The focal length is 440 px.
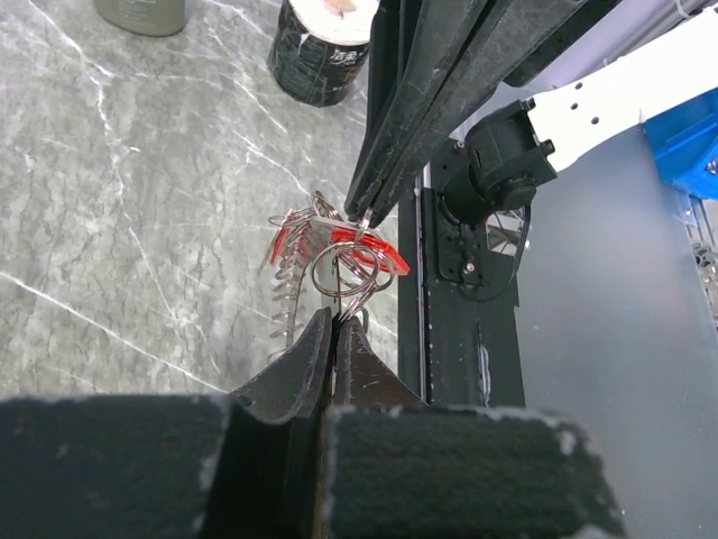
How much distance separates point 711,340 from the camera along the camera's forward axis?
2.109 ft

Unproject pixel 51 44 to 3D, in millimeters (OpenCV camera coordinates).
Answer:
(-296, -220, 419)

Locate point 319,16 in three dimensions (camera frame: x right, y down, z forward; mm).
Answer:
(-37, -249, 425)

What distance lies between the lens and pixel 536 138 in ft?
1.301

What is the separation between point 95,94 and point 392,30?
15.34 inches

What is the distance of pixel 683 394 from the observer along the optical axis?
57.8 cm

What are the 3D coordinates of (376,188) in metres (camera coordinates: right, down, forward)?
(0.005, -0.024, 0.125)

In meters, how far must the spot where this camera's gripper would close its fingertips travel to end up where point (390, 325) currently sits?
0.307

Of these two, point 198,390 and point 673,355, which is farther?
point 673,355

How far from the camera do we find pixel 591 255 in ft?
1.991

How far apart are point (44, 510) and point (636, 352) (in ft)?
2.212

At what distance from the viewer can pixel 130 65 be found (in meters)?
0.444

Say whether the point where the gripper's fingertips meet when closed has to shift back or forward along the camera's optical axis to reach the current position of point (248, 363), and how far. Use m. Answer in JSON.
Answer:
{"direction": "forward", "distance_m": 0.236}

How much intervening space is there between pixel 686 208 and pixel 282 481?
91.0 cm

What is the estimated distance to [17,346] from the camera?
326 mm

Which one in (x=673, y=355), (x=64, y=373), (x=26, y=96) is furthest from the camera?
(x=673, y=355)

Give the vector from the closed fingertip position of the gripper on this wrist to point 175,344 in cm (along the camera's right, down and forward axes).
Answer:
(-14.7, 4.3, 21.8)

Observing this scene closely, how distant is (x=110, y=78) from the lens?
1.414 ft

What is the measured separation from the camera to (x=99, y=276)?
0.363m

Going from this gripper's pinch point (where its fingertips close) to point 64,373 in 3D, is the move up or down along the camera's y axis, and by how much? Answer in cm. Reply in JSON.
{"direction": "down", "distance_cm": 5.9}

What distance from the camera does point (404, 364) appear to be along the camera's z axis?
444mm

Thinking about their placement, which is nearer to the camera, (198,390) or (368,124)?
(368,124)

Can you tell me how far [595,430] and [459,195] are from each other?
1.021 feet

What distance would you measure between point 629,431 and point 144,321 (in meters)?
0.548

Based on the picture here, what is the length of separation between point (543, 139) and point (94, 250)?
40.5 centimetres

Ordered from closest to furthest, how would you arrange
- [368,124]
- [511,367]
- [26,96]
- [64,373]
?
1. [368,124]
2. [64,373]
3. [26,96]
4. [511,367]

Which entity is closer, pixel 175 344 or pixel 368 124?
pixel 368 124
